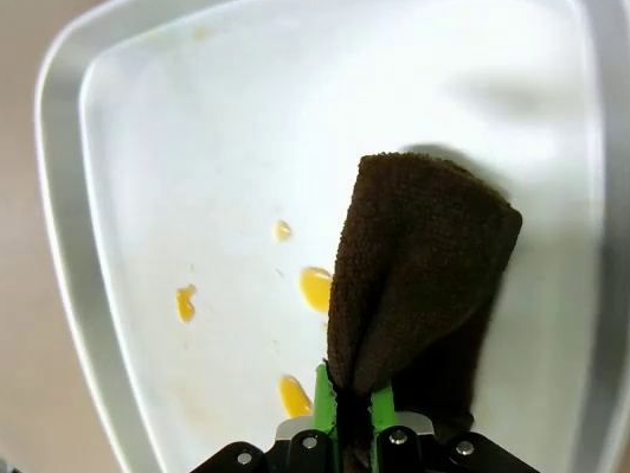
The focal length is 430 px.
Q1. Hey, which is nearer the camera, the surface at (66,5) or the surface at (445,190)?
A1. the surface at (445,190)

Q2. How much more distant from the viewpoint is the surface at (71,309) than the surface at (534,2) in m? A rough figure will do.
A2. about 0.10 m

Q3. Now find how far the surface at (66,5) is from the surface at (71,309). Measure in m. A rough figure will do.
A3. about 0.20 m

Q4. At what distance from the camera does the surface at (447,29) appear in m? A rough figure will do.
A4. about 0.15 m

